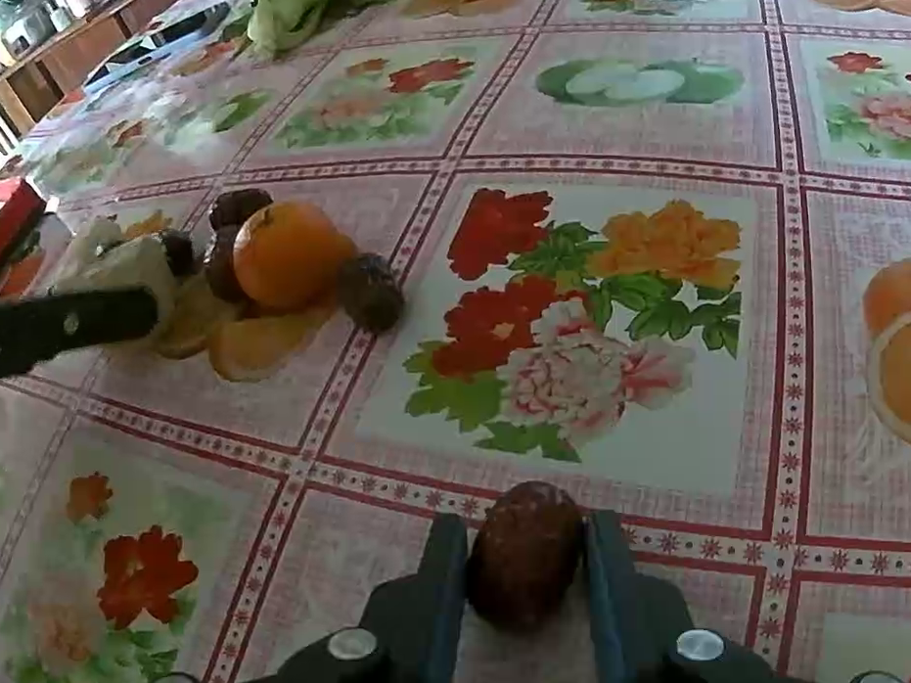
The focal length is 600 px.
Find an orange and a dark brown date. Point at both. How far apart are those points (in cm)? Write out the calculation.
Orange: at (287, 252), depth ≈ 16.8 cm
Dark brown date: at (524, 568), depth ≈ 10.8 cm
Gap in the image plane ≈ 10.1 cm
Depth gap = 16.8 - 10.8 = 6.0 cm
Straight-line distance = √(gap in the image plane² + depth gap²) = √(10.1² + 6.0²) = 11.7 cm
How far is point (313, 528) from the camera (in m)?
0.141
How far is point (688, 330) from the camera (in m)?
0.149
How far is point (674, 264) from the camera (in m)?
0.162
